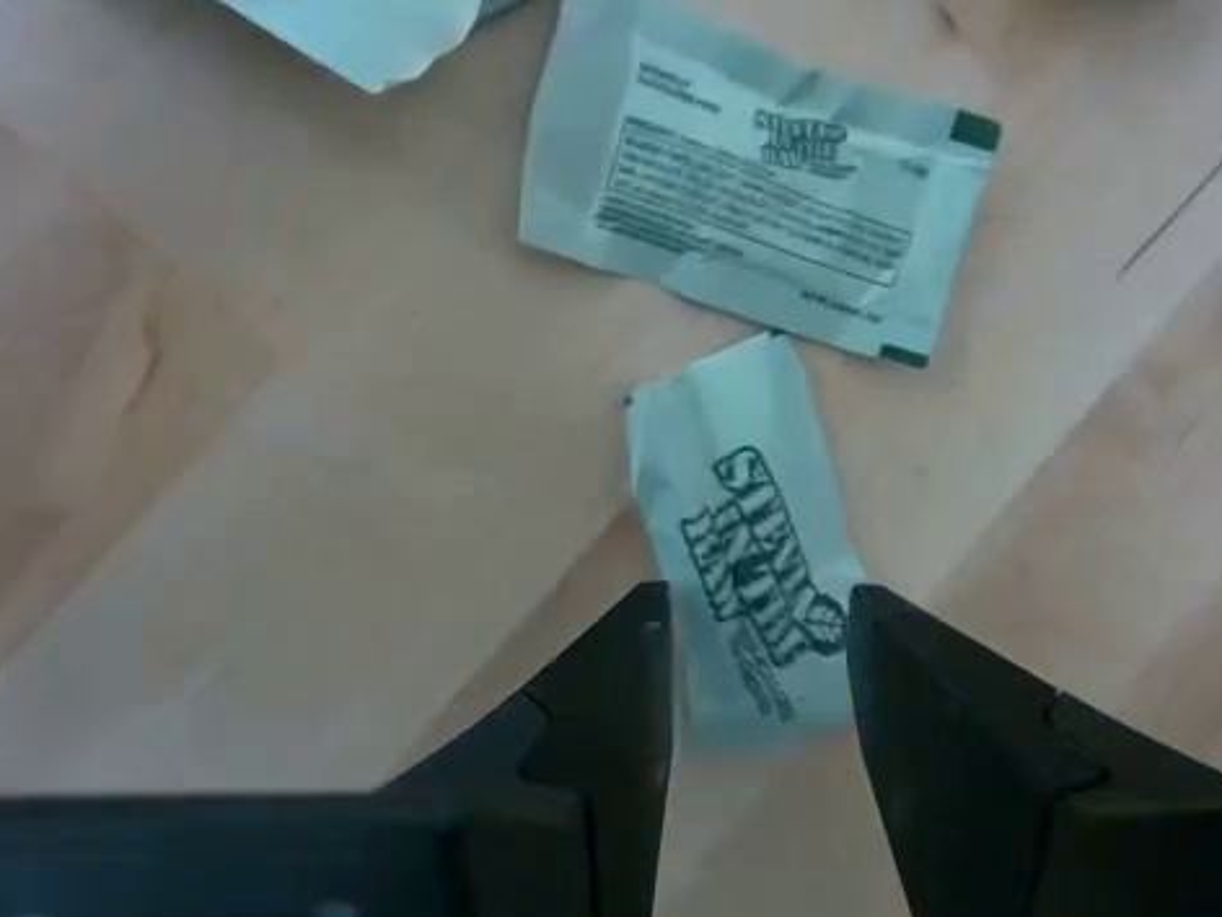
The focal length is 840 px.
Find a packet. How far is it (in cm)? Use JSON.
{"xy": [741, 180], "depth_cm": 10.9}
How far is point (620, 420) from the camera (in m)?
0.11
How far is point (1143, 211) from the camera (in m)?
0.13
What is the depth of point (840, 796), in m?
0.14
